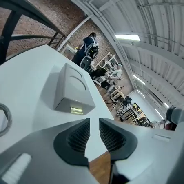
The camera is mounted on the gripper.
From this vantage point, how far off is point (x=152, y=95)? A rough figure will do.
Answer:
roughly 13 ft
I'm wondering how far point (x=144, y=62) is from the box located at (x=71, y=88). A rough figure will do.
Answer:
roughly 13 ft
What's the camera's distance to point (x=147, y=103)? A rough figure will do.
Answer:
roughly 14 ft
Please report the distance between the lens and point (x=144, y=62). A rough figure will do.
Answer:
roughly 8 ft
